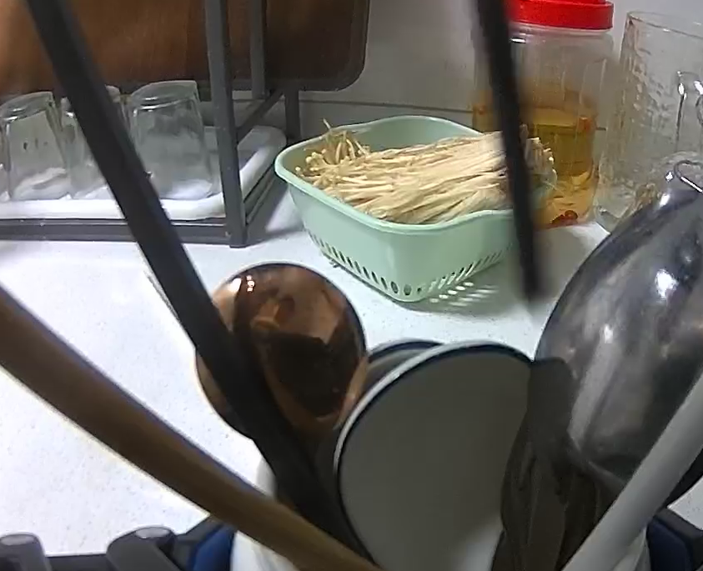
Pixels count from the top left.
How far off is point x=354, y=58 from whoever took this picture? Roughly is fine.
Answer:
The photo places point x=354, y=58 at a depth of 0.40 m.
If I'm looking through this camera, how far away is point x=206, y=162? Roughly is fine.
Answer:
From where the picture was taken, point x=206, y=162 is about 0.44 m away.
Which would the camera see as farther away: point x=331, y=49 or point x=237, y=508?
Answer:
Looking at point x=331, y=49 and point x=237, y=508, the one further back is point x=331, y=49.
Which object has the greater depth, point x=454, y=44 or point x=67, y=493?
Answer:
Of point x=454, y=44 and point x=67, y=493, the camera is farther from point x=454, y=44.
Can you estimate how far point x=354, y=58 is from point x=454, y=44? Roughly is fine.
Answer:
Point x=454, y=44 and point x=354, y=58 sit about 0.10 m from each other.
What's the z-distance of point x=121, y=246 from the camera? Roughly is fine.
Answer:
Point x=121, y=246 has a depth from the camera of 0.41 m.
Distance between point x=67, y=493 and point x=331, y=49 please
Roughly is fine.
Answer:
The distance separating point x=67, y=493 and point x=331, y=49 is roughly 0.31 m.
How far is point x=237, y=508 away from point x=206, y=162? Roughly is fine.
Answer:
The estimated distance from point x=206, y=162 to point x=237, y=508 is 0.40 m.
